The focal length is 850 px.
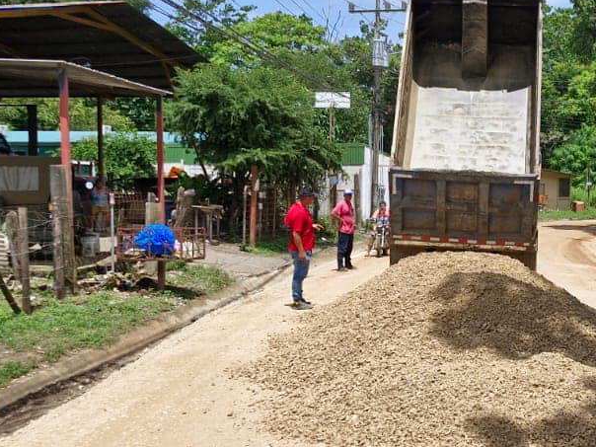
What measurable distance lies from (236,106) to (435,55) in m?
9.99

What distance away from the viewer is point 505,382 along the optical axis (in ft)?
21.3

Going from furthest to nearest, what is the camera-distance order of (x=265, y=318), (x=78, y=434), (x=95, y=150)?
(x=95, y=150) → (x=265, y=318) → (x=78, y=434)

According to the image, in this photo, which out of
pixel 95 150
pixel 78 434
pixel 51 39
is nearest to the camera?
pixel 78 434

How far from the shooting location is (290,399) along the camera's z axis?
6.98 metres

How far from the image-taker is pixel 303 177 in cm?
2566

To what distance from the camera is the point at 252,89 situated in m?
24.2

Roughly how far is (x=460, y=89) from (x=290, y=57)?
34203 mm

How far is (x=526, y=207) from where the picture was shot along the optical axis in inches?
462

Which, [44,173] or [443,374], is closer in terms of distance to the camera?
[443,374]

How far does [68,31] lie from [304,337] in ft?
39.5

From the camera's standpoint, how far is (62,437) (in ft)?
21.7

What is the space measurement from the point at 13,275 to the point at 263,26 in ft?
142

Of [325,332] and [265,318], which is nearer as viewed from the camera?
[325,332]

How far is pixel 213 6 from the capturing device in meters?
63.4

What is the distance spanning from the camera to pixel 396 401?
6376mm

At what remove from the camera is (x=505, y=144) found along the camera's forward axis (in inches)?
517

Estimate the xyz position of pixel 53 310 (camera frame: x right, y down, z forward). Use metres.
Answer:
(-2.93, 1.08, 11.31)

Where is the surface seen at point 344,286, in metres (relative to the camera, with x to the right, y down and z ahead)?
(0.86, 1.13, 15.33)

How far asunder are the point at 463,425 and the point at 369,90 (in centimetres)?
3700

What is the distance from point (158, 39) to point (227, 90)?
5003mm

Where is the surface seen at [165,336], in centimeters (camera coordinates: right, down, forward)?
(-163, 145, 1134)

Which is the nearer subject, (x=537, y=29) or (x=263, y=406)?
(x=263, y=406)
